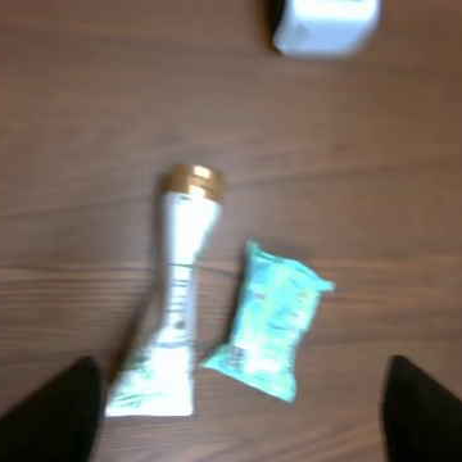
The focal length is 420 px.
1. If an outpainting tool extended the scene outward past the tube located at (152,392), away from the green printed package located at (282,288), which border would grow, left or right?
left
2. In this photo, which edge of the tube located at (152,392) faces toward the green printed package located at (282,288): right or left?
right
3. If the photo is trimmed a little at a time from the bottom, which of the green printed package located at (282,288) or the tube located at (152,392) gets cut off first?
the tube
